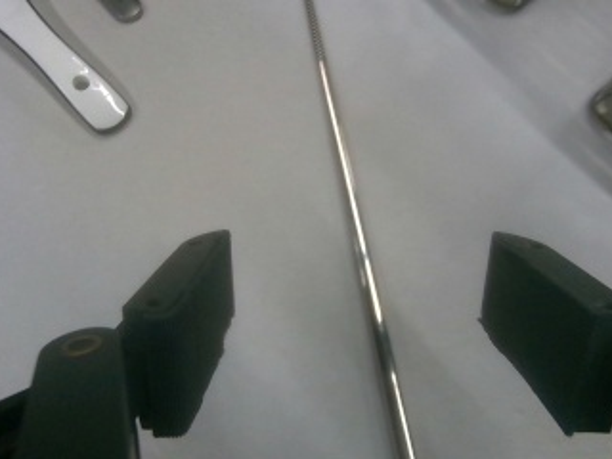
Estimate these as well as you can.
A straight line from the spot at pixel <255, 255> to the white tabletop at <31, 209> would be 0.09 metres long.
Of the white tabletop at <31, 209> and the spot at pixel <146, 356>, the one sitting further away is the white tabletop at <31, 209>.
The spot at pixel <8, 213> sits 0.16 metres from the camera.
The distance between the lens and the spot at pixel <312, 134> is 0.17 metres.
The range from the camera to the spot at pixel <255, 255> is 0.16 metres.
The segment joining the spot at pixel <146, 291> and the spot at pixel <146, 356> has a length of 0.01 metres.
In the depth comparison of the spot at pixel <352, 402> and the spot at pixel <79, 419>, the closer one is the spot at pixel <79, 419>.
